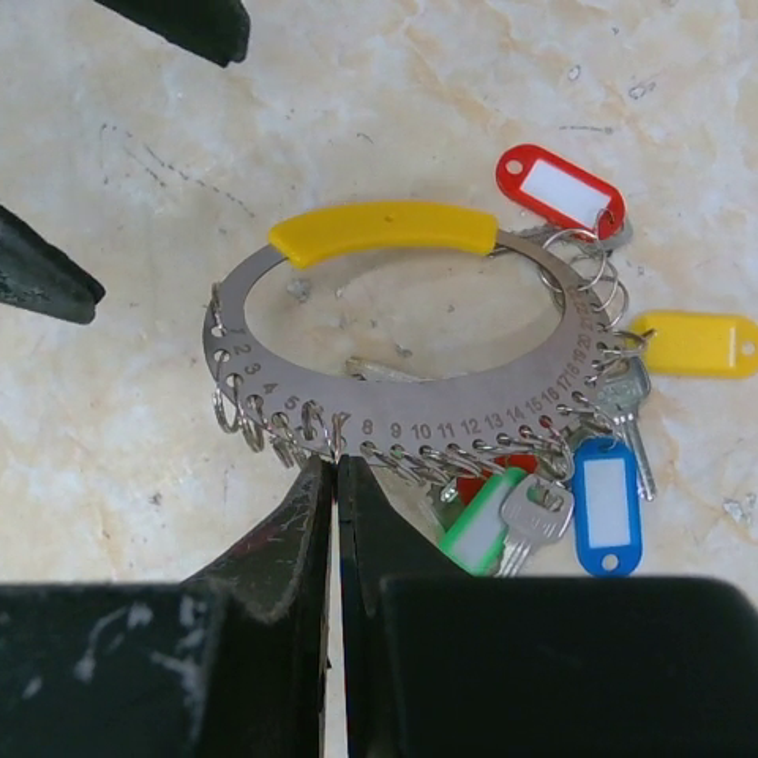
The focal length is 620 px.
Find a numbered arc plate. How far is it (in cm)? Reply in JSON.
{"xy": [468, 409], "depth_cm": 17.7}
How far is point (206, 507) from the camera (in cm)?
21.7
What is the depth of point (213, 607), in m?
0.03
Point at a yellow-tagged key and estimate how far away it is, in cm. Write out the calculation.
Pixel: (724, 346)
Edge pixels: (696, 374), (700, 312)
Size in the image = √((700 - 696)² + (374 - 312)²) = 62 px
Actual size ≈ 2.2 cm
Depth = focal length × actual size / size in the image = 620 × 2.2 / 62 = 22.0 cm
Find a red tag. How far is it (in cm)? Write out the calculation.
Pixel: (537, 177)
Edge pixels: (499, 159), (621, 225)
Size in the image = √((621 - 499)² + (225 - 159)²) = 139 px
Actual size ≈ 5.0 cm
Depth = focal length × actual size / size in the image = 620 × 5.0 / 139 = 22.3 cm
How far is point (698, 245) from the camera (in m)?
0.22
